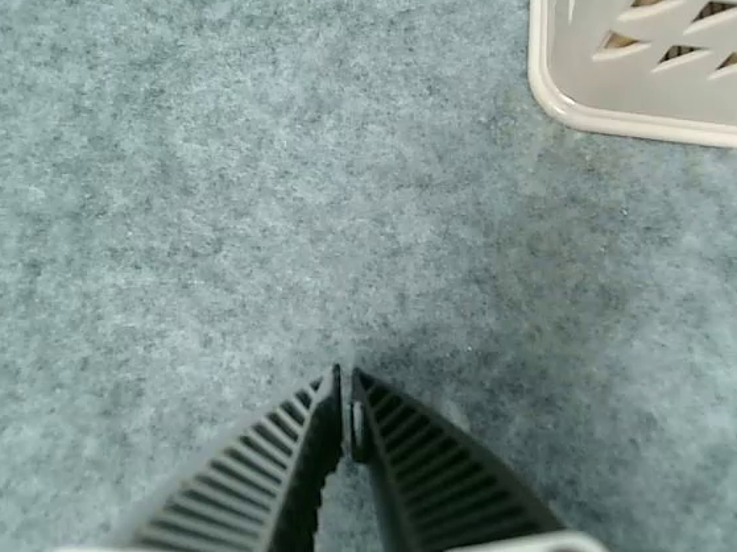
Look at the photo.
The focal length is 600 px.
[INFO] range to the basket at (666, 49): 0.152m
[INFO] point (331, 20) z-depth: 0.171m
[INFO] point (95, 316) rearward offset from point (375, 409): 0.040m
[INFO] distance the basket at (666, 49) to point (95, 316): 0.159m
